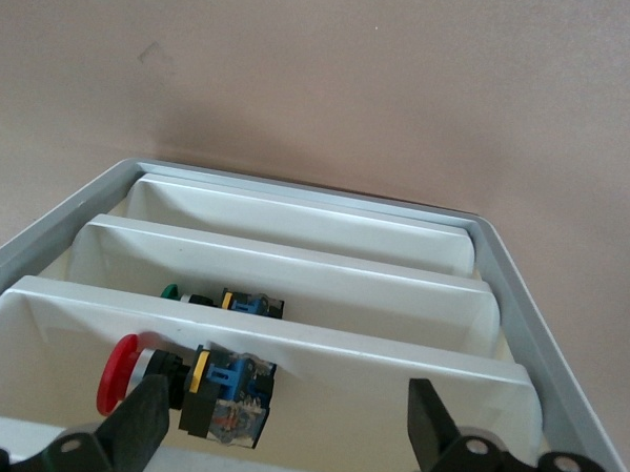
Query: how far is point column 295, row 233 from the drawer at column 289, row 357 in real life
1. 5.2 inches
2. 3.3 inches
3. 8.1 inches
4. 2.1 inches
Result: 1
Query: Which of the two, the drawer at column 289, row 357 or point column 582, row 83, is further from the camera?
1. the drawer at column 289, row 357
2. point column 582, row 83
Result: 2
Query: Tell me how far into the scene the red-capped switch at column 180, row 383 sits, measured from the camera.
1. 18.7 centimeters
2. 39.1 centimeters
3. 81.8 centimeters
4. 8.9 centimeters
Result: 1
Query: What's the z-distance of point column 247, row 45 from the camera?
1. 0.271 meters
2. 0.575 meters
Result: 1
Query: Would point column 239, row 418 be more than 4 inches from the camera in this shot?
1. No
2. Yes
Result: 2
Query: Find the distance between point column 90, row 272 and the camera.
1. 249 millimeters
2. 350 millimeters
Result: 1
